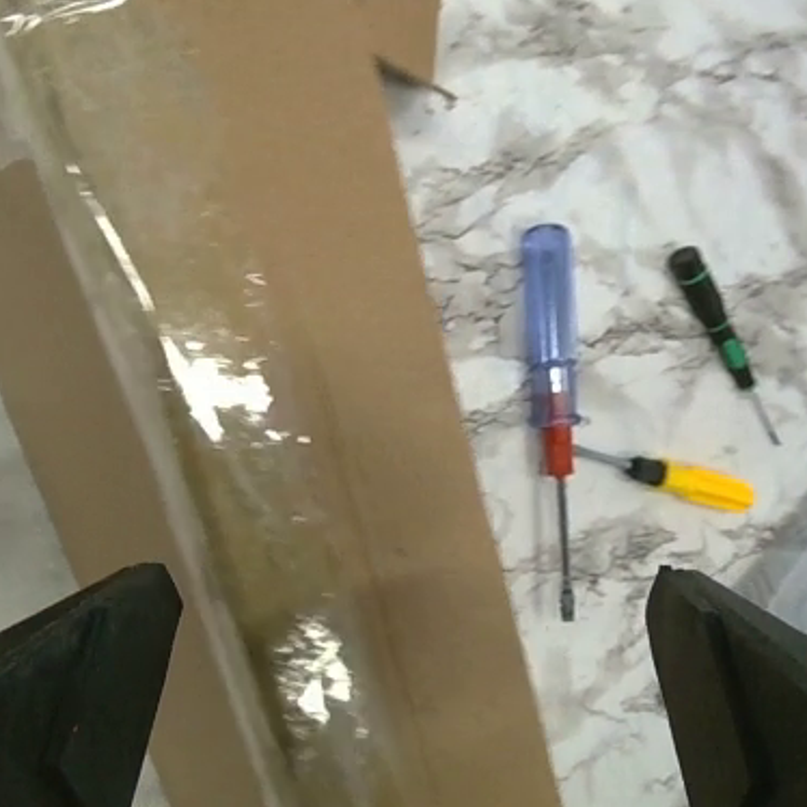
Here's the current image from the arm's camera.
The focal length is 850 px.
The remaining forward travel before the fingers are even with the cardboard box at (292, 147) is 2.4 in.
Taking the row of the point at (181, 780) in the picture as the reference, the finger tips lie above it.
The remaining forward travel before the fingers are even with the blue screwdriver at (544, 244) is 10.3 in.
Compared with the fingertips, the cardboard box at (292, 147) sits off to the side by 0.8 in to the left.
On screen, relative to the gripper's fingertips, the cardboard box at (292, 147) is higher.
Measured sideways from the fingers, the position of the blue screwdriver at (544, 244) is 2.1 in to the right.
